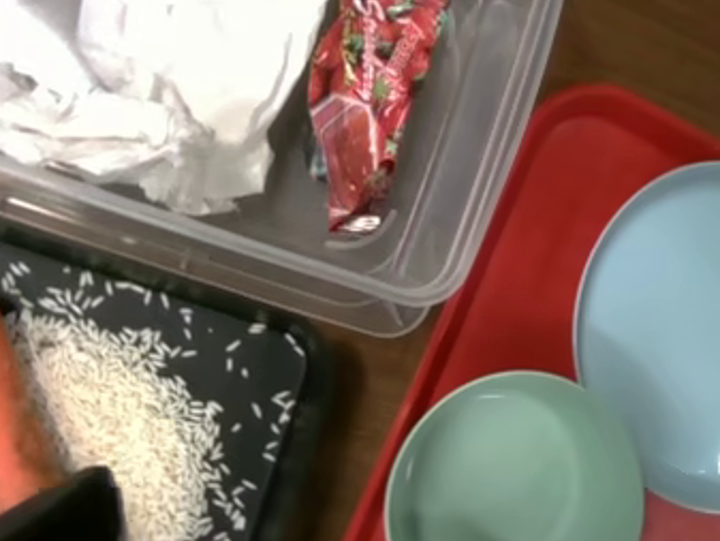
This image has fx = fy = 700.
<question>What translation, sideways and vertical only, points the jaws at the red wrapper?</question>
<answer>3.7 cm left, 1.1 cm up.</answer>
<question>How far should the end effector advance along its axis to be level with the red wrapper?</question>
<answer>26.4 cm.</answer>
